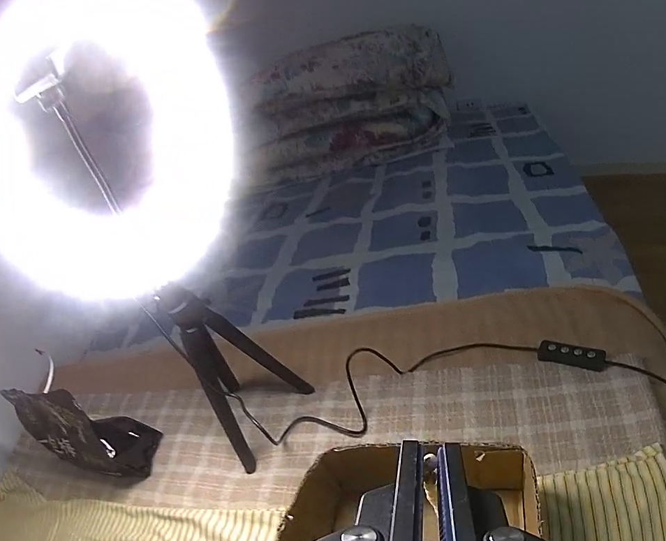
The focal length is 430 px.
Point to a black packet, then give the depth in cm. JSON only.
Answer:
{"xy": [84, 435], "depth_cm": 41.4}

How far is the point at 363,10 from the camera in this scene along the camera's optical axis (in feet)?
4.093

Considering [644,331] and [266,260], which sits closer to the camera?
[644,331]

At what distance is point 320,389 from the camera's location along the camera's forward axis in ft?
1.511

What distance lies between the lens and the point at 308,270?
72.4 centimetres

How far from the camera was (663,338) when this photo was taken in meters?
0.365

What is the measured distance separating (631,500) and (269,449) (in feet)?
1.134

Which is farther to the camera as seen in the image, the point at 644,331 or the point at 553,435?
the point at 644,331

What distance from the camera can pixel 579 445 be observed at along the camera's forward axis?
0.293 meters

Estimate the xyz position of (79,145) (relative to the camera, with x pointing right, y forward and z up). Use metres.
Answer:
(-0.202, 0.286, 0.104)

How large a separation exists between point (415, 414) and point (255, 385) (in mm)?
209

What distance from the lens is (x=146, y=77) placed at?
241 mm

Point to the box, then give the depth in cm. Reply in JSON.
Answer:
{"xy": [307, 505], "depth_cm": 29.2}

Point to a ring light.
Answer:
(98, 135)

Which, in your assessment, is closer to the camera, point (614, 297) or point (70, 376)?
point (614, 297)

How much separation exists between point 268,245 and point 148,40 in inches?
25.10

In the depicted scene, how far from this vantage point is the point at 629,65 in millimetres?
1127

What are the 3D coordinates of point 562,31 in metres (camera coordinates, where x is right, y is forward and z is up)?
(0.703, 1.139, 0.851)

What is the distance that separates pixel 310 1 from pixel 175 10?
1293 mm

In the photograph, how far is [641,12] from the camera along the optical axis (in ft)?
3.274
